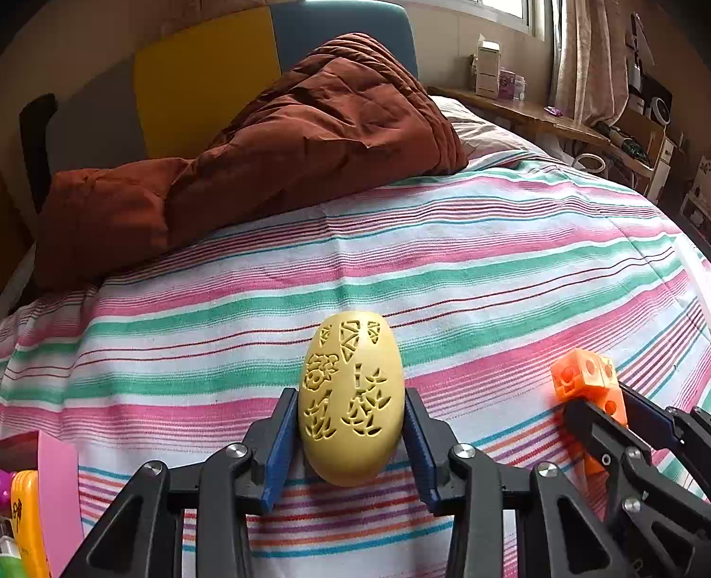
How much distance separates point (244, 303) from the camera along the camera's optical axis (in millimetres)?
163

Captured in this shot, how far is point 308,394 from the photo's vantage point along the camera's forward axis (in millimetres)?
102

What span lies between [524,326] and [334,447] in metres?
0.127

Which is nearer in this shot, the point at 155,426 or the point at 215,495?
the point at 215,495

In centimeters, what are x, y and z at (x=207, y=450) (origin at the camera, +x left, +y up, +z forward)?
(6.5, -6.9, 10.1)

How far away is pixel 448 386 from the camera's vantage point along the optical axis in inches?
4.92

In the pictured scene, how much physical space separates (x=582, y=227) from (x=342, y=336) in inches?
10.55

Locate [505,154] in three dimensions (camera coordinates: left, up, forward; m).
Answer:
(-0.202, 0.187, 0.327)

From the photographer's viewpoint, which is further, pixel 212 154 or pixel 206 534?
pixel 212 154

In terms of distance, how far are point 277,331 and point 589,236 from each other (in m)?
0.285

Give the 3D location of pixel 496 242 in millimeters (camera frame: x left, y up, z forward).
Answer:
(-106, 37, 200)

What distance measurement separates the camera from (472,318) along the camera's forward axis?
0.497 ft

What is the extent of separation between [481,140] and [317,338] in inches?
15.32

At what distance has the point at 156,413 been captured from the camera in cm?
11.0

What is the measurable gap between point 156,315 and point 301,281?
0.100m

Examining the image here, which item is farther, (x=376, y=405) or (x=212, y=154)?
(x=212, y=154)

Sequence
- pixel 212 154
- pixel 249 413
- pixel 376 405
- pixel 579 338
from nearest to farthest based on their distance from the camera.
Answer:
1. pixel 376 405
2. pixel 249 413
3. pixel 579 338
4. pixel 212 154

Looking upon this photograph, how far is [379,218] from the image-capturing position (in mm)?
218

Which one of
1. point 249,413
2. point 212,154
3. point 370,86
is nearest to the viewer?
point 249,413

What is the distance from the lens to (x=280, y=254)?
19.4cm

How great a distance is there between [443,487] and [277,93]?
46.8cm

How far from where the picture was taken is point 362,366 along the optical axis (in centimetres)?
10.5

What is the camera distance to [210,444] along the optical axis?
0.103 metres
